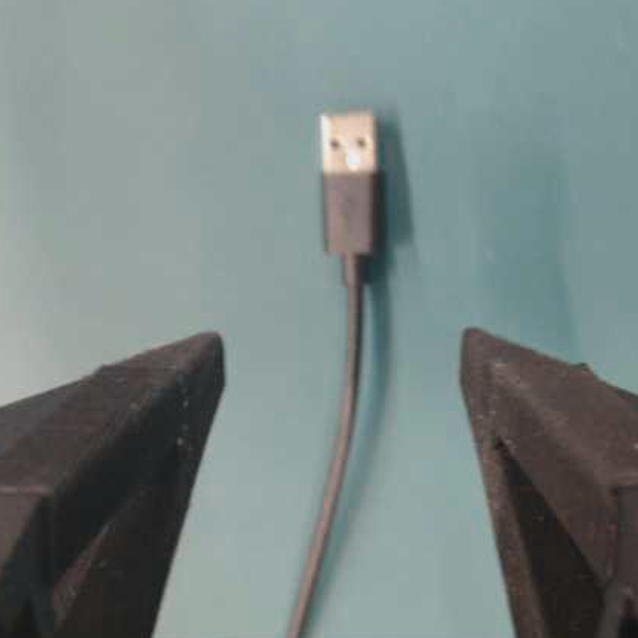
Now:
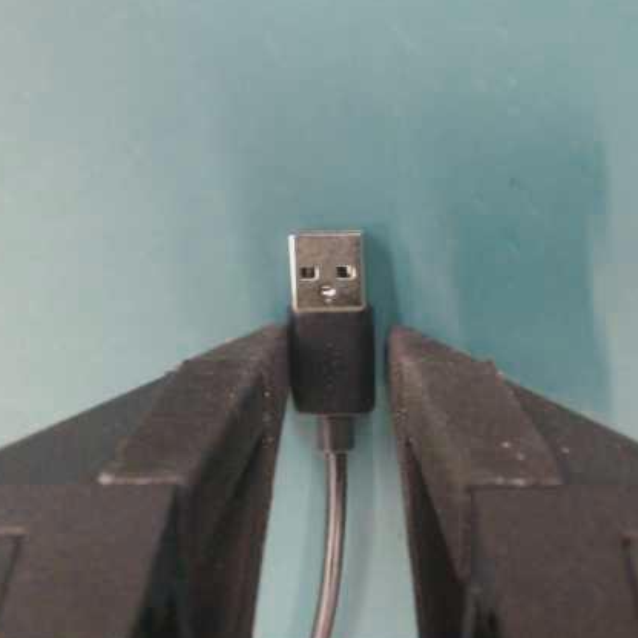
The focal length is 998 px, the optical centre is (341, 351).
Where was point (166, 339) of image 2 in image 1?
[111, 232]
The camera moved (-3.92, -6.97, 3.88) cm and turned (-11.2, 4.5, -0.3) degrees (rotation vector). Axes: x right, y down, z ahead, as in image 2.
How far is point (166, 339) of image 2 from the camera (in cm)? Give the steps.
Same point in image 1: (111, 232)
Lens distortion: small
Corrected for the turn = (111, 232) rotated by (11.2, -4.5, 0.3) degrees = (15, 20)
Disparity in y = 20 − 339 = -319 px
Pixels from centre = 20 − 351 = -331 px
Depth = (focal length × move down − pixels from centre × move ahead) / disparity = (998 × (-6.97) − (-331) × 3.88) / (-319) = (-6956.06 − (-1284.28)) / (-319) = -5671.78 / (-319) = 17.8 cm
